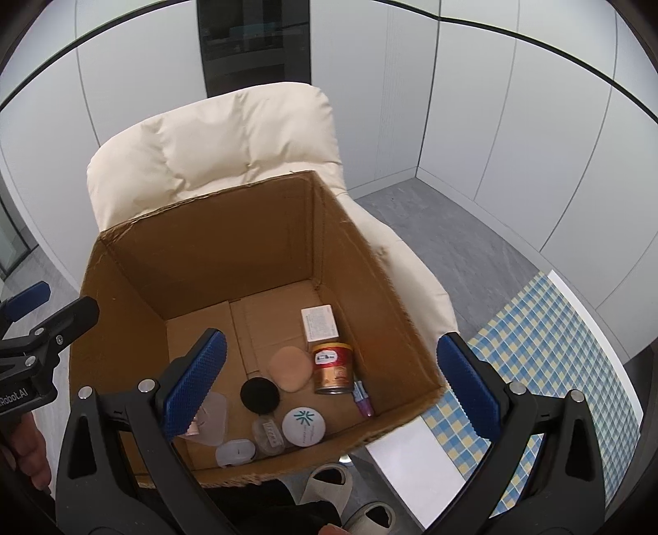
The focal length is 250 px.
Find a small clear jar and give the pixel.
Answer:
(269, 434)

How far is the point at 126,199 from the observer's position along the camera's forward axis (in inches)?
13.07

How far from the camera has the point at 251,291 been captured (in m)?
0.41

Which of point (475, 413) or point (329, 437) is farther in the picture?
point (329, 437)

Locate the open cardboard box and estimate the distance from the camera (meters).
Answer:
[136, 264], 0.270 meters

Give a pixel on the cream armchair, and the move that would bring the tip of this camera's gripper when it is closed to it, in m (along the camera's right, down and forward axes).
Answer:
[214,140], offset (-0.216, -0.258, 0.271)

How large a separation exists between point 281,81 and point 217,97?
0.43 metres

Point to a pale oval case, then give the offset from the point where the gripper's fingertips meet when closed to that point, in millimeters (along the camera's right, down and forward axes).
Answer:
[235,451], offset (-121, 207, 108)

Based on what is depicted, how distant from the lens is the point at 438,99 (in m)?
1.08

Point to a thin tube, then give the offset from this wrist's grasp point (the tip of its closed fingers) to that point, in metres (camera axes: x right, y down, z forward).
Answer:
(362, 398), offset (0.044, 0.155, 0.180)

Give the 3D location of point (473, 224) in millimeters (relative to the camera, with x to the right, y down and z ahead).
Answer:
(785, -192, 1218)

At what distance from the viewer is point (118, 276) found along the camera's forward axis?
250 mm

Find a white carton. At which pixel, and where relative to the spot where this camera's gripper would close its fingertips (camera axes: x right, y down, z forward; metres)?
(320, 324), offset (-0.014, 0.053, 0.212)

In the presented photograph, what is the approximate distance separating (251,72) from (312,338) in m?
0.79

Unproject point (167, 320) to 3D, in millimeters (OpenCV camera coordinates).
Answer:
(-289, 109, 376)

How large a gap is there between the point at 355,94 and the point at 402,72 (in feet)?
1.00

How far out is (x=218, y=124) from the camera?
1.282ft

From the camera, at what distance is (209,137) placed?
0.39m

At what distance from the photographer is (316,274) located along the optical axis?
428mm

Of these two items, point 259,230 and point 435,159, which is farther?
point 435,159

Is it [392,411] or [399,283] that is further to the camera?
[399,283]

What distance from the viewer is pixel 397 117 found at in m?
1.10

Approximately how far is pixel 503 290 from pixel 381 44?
1190mm
